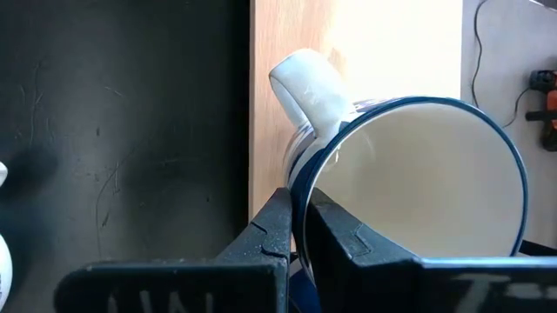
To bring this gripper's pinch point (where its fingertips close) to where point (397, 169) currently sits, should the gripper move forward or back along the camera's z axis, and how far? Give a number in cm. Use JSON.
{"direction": "forward", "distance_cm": 1.9}

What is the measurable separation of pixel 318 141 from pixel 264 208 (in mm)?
32

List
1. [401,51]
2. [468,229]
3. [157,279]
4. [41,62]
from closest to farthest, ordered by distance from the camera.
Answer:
[157,279] → [468,229] → [41,62] → [401,51]

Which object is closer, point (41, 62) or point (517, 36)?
point (41, 62)

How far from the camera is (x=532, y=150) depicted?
1756mm

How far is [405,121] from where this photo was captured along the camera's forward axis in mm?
118

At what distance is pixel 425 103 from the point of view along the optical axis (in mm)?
103

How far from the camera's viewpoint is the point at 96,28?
19.4cm

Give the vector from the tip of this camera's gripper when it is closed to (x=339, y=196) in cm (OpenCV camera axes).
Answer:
(1.9, 0.0, 2.3)

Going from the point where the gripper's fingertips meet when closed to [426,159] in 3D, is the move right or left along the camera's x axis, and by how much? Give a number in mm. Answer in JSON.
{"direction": "right", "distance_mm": 54}

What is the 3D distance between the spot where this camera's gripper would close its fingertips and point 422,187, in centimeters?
5.7

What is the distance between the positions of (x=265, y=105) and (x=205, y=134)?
0.189 feet

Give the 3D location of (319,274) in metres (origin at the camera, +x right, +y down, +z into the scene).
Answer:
(0.013, 0.035, 0.083)

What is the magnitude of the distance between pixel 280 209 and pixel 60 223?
18.4 centimetres

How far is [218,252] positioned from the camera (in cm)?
22.8

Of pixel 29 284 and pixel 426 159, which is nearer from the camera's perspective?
pixel 426 159

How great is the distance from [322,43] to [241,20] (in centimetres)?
7.3

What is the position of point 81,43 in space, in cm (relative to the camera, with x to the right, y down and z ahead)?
(-13.5, -7.9, 19.1)

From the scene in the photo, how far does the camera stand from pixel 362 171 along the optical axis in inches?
5.16

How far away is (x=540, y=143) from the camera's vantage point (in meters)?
1.780

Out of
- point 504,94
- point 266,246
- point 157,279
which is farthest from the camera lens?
point 504,94

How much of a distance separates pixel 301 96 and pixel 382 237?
0.056m

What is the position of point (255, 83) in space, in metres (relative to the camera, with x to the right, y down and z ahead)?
(-0.015, -0.050, 0.193)

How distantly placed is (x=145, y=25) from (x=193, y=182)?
0.398ft

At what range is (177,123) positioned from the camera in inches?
8.44

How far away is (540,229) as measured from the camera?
184.9 centimetres

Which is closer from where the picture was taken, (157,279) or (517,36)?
(157,279)
